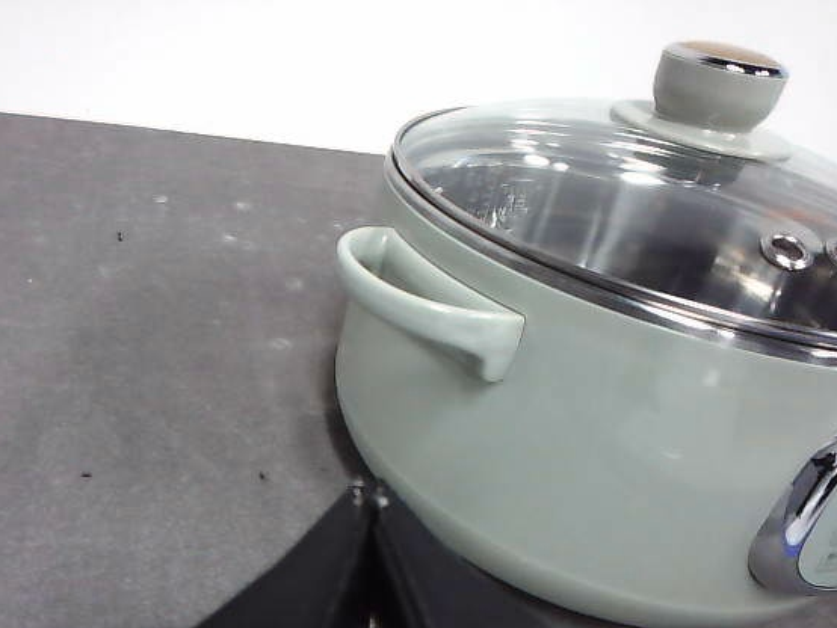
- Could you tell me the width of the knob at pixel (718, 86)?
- About 4.4 cm, judging by the image.
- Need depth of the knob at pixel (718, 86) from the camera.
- Roughly 25.0 cm from the viewpoint.
